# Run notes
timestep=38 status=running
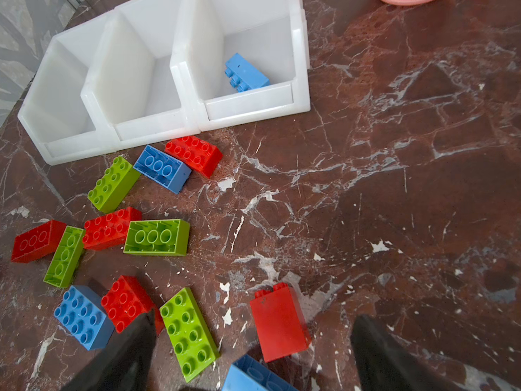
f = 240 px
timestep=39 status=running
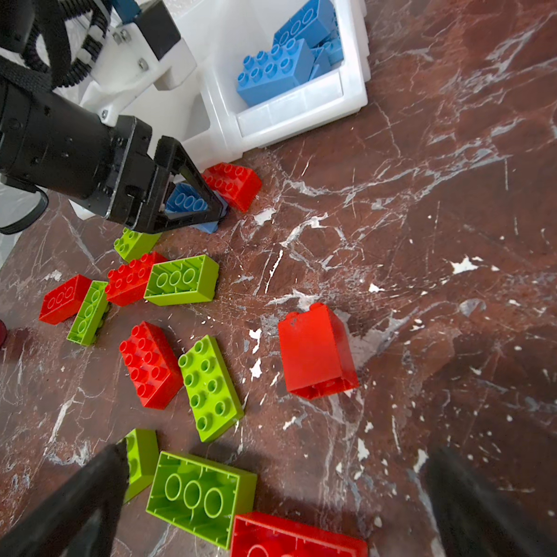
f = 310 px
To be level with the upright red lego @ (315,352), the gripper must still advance 7.2 cm.
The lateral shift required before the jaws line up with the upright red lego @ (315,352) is 2.5 cm right.
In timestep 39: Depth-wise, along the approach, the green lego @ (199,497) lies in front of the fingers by 4.6 cm.
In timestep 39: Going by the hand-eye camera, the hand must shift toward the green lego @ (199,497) down.
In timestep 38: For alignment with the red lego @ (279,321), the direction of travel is right.
